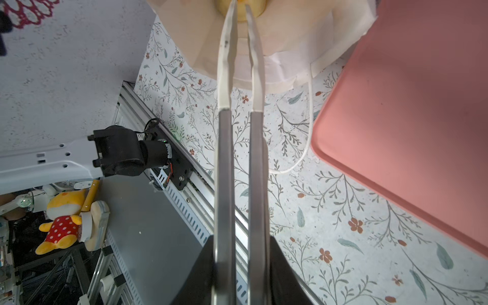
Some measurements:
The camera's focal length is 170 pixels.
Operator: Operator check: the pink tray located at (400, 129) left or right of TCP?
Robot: Hmm, right.
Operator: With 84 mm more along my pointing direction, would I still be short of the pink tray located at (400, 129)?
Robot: Yes.
